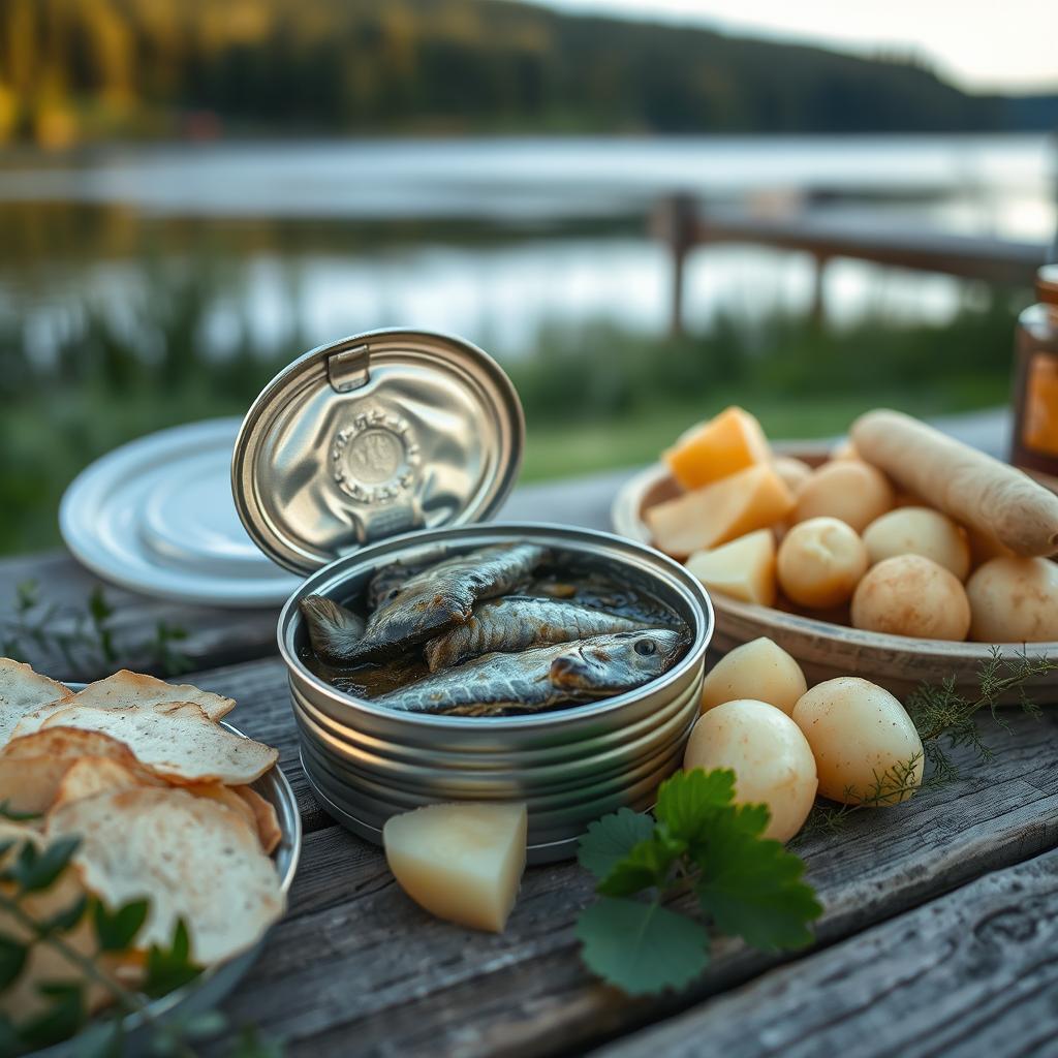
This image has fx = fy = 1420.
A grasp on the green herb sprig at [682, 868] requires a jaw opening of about 0.043 m.
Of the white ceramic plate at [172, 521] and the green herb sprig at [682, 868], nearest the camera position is the green herb sprig.
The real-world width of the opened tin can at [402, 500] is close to 0.085 m.
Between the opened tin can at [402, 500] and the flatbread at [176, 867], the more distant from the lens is the opened tin can.
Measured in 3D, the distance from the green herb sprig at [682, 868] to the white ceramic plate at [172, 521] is 0.223 m.
